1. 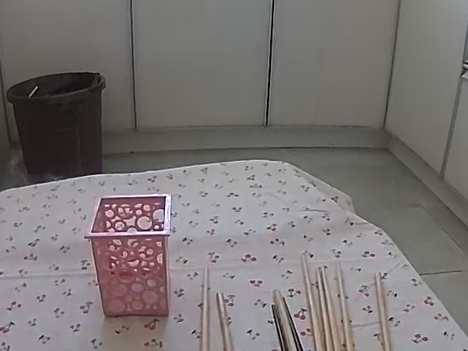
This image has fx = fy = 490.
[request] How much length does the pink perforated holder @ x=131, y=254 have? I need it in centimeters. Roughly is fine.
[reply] 12 cm
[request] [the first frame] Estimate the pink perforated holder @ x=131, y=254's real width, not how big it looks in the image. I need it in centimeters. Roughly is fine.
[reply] 7 cm
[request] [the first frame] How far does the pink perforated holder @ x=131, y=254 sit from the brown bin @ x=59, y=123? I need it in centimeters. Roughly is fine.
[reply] 79 cm
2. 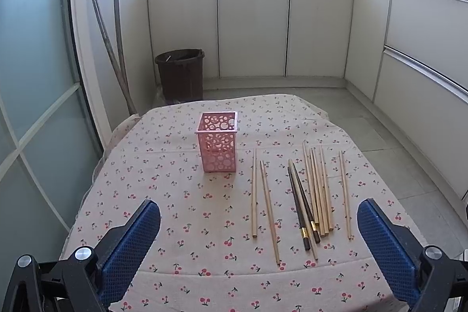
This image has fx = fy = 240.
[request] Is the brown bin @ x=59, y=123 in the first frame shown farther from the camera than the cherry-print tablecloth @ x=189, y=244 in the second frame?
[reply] yep
